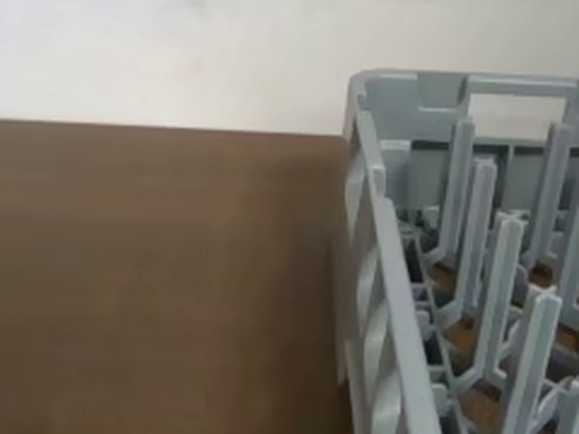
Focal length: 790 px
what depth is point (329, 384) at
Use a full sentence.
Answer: From the viewpoint of this photo, point (329, 384) is 36.9cm away.
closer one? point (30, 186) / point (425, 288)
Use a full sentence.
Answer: In the comparison between point (30, 186) and point (425, 288), the closer to the camera is point (425, 288).
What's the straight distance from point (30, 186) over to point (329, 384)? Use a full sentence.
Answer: Point (329, 384) lies at a distance from point (30, 186) of about 27.1cm.
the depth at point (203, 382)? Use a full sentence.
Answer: The photo places point (203, 382) at a depth of 36.9cm.
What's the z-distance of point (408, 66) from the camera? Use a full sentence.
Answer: As far as I can tell, point (408, 66) is 59.7cm from the camera.
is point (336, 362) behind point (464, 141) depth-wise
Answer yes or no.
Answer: No
